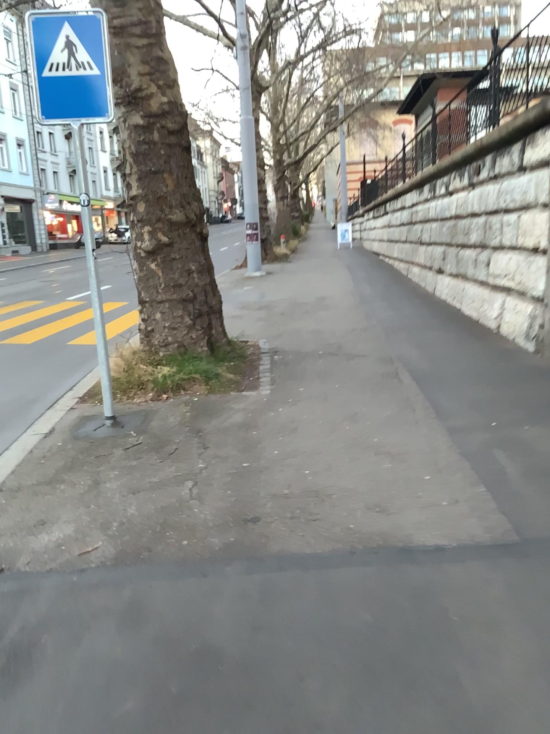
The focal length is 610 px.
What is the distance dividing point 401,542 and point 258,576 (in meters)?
0.68

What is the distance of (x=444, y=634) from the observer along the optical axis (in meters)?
2.16

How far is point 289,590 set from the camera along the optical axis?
8.19 ft

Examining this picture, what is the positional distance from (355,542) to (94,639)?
1.20m

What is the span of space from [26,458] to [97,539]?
4.72 ft

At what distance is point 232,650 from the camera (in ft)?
7.10

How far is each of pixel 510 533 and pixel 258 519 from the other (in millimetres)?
1212

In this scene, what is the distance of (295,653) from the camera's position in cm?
212

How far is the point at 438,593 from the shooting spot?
2383 mm

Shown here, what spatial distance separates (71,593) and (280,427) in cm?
213

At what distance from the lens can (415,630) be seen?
2180 mm

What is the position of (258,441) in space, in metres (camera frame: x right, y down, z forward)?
(-0.11, 0.57, 4.23)

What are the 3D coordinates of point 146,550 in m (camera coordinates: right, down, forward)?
(-0.61, 0.92, 2.93)

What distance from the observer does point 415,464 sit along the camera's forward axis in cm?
361

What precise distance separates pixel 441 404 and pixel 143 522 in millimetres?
2439

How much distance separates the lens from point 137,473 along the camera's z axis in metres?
3.83

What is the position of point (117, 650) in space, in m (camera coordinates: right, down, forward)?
(-0.57, 1.06, 2.21)

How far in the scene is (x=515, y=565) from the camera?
2.54 metres
